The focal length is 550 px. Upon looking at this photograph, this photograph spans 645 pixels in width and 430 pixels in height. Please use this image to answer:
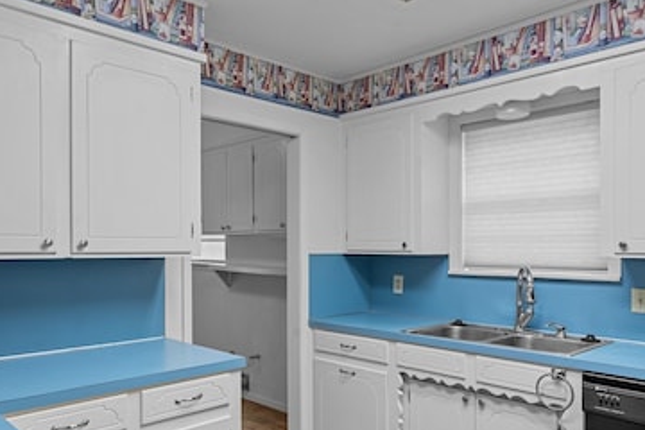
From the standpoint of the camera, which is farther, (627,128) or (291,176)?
(291,176)

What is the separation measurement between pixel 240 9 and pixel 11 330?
1761mm

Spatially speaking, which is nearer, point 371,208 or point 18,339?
point 18,339

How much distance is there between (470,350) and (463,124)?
143 cm

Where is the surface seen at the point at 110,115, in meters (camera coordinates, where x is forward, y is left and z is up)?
(2.13, 0.83, 0.38)

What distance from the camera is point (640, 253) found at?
97.1 inches

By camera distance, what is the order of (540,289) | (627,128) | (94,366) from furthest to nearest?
(540,289) → (627,128) → (94,366)

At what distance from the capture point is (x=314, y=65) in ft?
11.4

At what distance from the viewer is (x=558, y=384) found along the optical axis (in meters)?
2.36

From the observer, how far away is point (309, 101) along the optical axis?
359 centimetres

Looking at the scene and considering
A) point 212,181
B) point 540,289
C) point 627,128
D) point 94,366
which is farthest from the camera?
point 212,181

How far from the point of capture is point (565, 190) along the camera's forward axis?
3.06m

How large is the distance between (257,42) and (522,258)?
1.90m

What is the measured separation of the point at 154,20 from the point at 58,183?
2.88 feet

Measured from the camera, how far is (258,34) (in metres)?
2.98

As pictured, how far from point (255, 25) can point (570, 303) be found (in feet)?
7.04

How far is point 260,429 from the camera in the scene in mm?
4044

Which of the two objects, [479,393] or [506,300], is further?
[506,300]

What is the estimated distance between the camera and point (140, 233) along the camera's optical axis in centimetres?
219

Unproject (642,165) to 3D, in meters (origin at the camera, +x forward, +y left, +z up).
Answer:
(2.50, -1.35, 0.20)

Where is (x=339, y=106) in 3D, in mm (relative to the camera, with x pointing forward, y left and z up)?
(3805, -101, 716)

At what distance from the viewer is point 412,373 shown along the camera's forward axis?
9.43ft

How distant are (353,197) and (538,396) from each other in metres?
1.67
